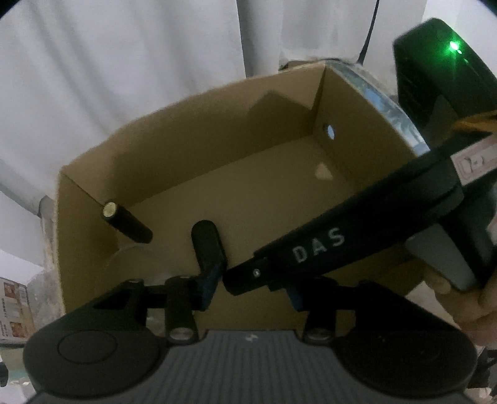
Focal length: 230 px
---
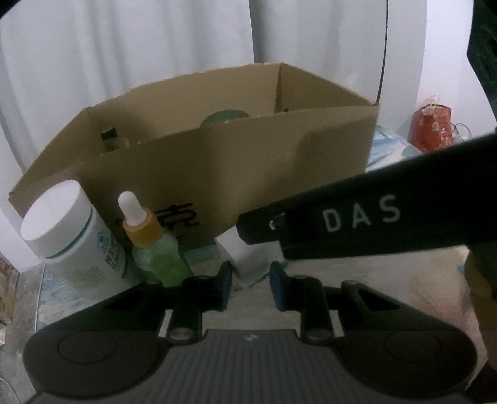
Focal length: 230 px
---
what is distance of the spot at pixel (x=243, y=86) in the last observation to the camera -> Somewhere near 29.5 cm.
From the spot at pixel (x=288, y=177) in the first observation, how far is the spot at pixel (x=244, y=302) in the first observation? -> Roughly 16.3 cm.
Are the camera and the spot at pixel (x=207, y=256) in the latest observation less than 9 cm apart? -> No.
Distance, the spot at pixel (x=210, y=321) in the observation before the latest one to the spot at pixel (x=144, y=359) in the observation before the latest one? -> roughly 19.7 cm
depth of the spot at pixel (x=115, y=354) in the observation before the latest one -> 4.5 cm.
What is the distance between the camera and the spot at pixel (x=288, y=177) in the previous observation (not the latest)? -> That's 29.0 cm.
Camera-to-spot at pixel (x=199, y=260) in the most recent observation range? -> About 20.0 cm.
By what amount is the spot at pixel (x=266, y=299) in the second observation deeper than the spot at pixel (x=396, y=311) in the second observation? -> About 10.2 cm further away.
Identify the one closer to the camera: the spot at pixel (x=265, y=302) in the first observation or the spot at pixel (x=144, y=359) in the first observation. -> The spot at pixel (x=144, y=359) in the first observation sits closer.
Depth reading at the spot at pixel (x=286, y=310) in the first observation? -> The depth is 22.4 cm.
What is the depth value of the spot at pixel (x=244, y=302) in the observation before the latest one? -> Somewhere near 23.1 cm.
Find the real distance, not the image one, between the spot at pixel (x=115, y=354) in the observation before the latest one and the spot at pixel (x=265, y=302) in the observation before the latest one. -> ~20.1 cm
